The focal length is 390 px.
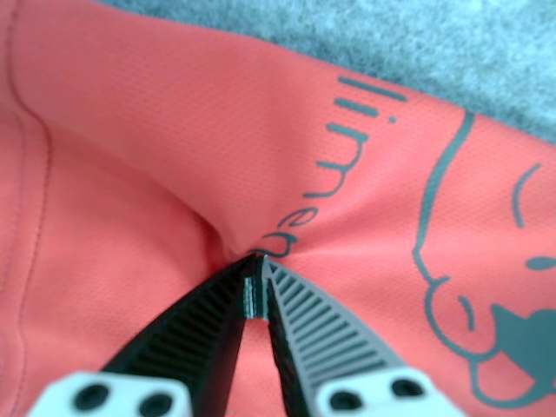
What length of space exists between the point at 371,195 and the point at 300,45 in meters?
0.05

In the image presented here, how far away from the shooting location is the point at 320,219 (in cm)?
12.2

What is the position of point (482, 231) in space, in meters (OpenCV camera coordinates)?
(0.067, 0.009, 0.125)

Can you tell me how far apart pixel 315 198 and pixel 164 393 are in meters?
0.07

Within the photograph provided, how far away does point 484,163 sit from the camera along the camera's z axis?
117 millimetres

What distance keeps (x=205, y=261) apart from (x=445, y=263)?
0.08m

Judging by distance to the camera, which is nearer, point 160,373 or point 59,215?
point 160,373

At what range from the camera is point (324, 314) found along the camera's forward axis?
0.314 ft

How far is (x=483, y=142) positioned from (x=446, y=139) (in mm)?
11

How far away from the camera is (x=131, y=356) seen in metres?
0.08

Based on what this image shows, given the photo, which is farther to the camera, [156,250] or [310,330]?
[156,250]

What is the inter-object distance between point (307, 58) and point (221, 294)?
69 mm

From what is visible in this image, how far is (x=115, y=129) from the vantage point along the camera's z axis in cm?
10.7

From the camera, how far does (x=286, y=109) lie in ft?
0.36

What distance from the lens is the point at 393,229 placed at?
0.413 ft

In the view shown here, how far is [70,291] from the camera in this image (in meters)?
0.13

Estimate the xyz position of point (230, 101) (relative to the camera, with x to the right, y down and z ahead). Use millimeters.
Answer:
(-11, -28, 107)

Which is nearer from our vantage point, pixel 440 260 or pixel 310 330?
pixel 310 330

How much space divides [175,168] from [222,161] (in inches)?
0.54

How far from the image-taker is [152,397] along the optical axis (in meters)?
0.07

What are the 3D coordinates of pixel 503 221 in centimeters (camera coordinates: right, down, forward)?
(7.2, 0.5, 12.4)
